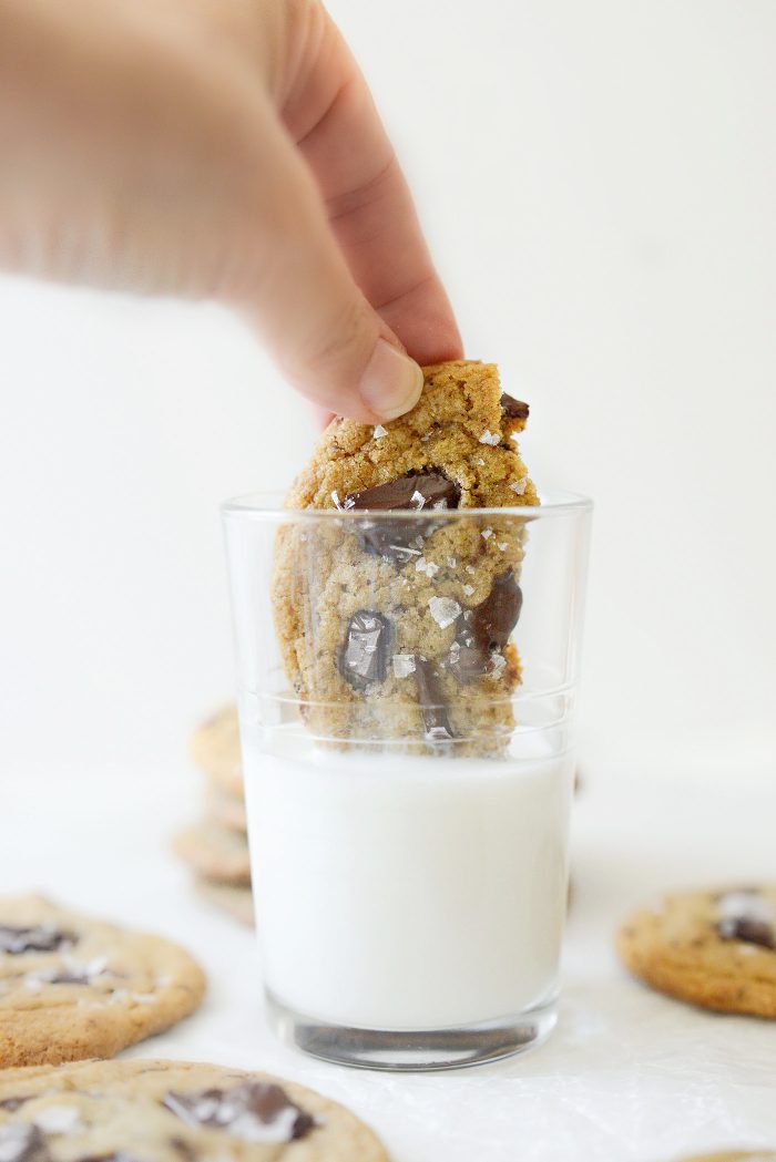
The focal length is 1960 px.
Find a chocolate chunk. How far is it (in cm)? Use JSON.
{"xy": [244, 1112], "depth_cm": 33.7}
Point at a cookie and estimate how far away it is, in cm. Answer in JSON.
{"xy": [409, 574], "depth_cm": 35.1}
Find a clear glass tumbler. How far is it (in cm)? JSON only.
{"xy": [409, 769], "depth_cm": 35.7}
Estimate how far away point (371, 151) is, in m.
0.393
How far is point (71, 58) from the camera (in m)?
0.298
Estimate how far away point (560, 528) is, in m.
0.364
